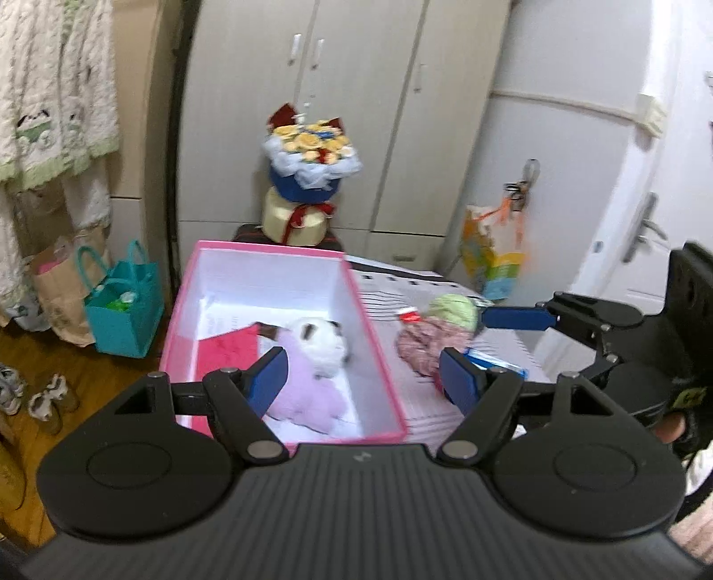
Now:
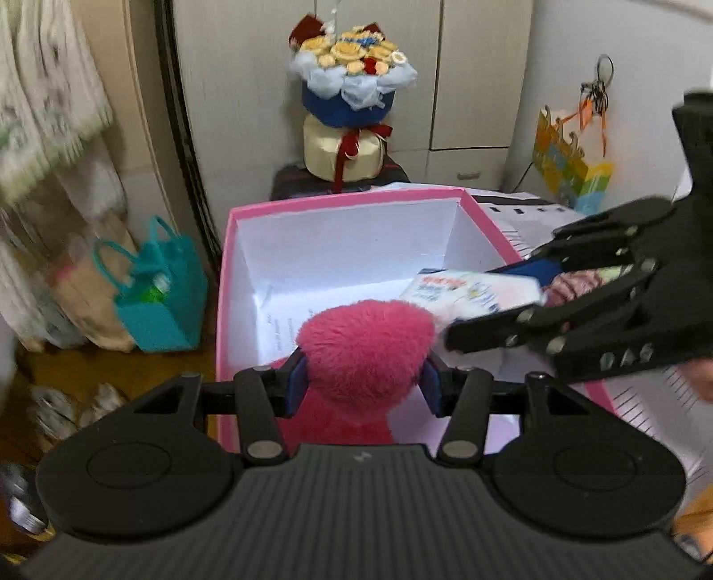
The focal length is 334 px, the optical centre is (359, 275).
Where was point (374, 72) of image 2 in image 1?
[325, 162]
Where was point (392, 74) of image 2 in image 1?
[339, 164]
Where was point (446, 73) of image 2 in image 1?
[394, 166]
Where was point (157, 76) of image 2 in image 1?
[160, 121]
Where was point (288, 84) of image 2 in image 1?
[260, 158]
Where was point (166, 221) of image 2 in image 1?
[142, 248]
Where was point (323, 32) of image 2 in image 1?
[294, 121]
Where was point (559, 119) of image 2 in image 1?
[481, 214]
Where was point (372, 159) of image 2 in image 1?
[315, 231]
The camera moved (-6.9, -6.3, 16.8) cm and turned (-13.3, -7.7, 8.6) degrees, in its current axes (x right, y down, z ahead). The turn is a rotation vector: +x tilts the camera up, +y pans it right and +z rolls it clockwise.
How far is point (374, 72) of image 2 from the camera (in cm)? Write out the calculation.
In image 1: (325, 162)
Lens distortion: too large to triangulate
Depth ≈ 56.9 cm
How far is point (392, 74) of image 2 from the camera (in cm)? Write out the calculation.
In image 1: (339, 164)
Lens distortion: too large to triangulate
Depth ≈ 58.5 cm
